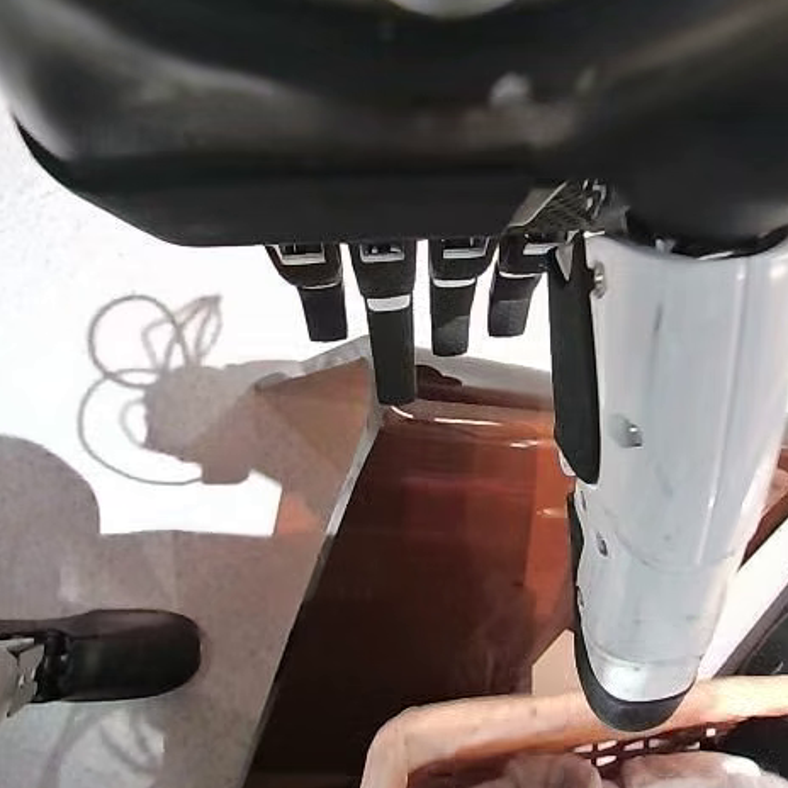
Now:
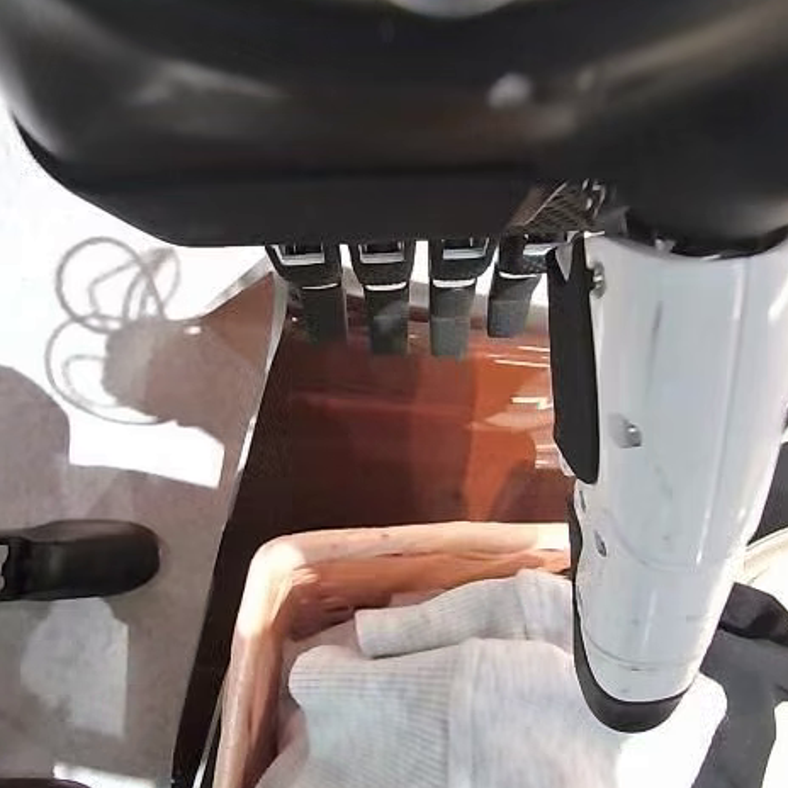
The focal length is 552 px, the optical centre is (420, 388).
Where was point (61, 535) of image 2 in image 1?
[100, 628]
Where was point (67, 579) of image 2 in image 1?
[103, 679]
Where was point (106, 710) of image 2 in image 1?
out of view
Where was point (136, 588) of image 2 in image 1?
[175, 688]
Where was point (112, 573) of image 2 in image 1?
[151, 671]
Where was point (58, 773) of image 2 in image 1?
out of view
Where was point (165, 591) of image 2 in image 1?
[205, 692]
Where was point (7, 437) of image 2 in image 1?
[52, 516]
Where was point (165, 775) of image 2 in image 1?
out of view
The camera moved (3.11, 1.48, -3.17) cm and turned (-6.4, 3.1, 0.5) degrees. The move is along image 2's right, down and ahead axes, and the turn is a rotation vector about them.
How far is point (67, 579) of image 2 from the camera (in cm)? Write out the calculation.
Match in image 1: (103, 679)
Lens distortion: small
Corrected for the turn = (103, 679) rotated by (6.4, -3.1, -0.5) degrees = (82, 615)
Shift in y = 615 − 579 = 36 px
Pixels from centre = 615 − 388 = 227 px
Depth = (focal length × move down − pixels from centre × move ahead) ÷ shift = (552 × 1.48 − 227 × (-3.17)) ÷ 36 = (816.96 − (-719.59)) ÷ 36 = 1536.55 ÷ 36 = 42.7 cm
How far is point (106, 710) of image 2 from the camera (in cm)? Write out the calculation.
Match in image 1: out of view, so can't triangulate
Depth by eye ≈ 47.3 cm
